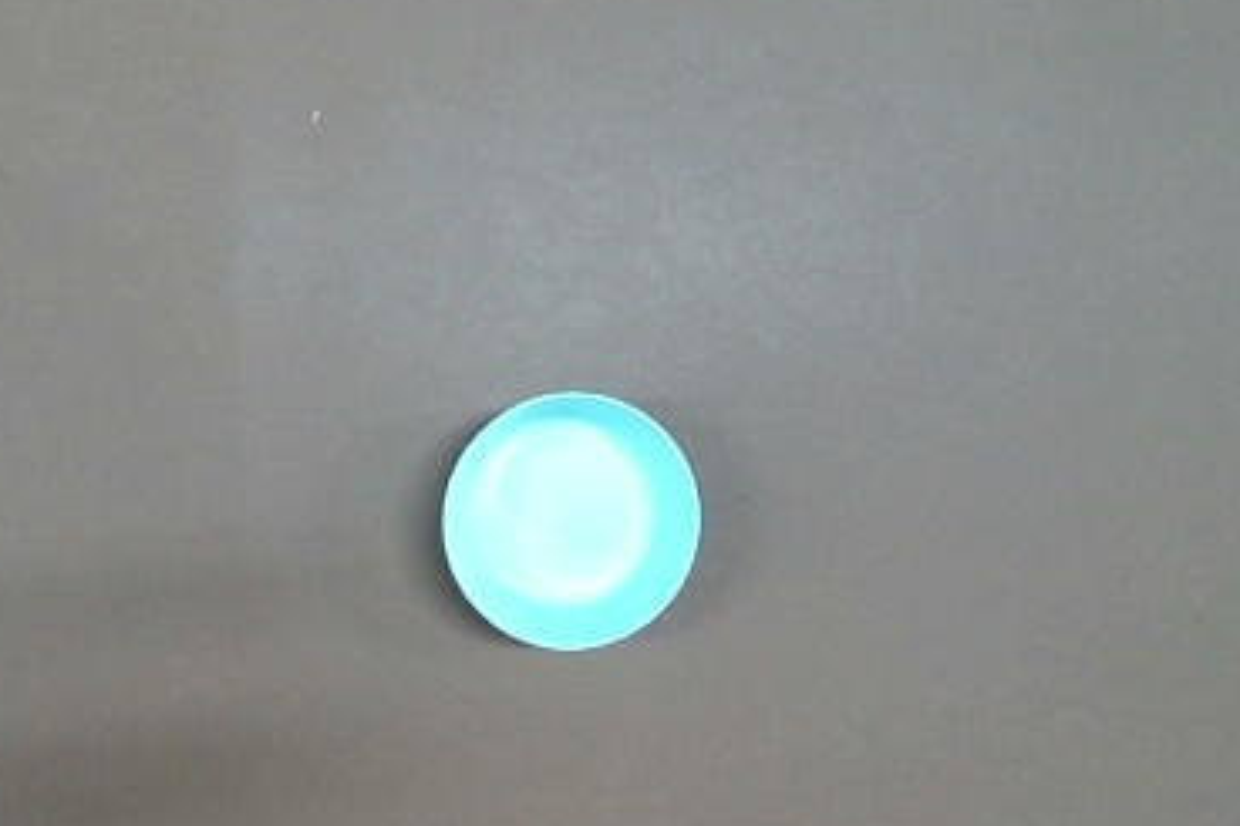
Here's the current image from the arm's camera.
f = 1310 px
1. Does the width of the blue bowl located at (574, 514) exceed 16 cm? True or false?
False.
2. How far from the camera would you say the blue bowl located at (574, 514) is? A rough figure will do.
About 0.65 m.
